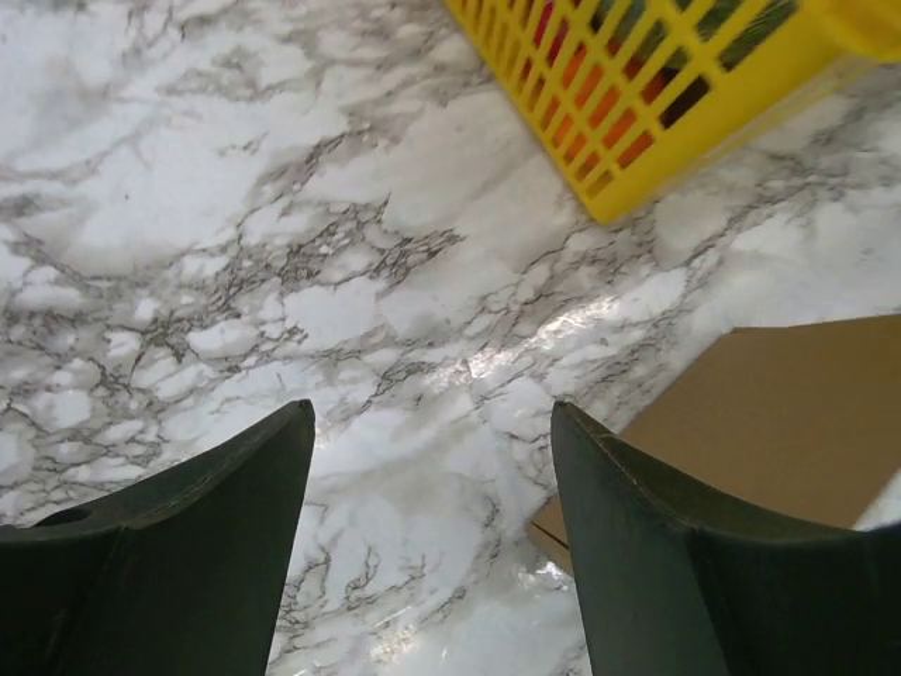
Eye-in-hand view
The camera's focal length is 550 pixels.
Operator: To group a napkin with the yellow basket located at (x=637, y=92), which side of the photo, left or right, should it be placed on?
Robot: Right.
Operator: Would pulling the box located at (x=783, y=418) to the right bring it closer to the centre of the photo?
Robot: No.
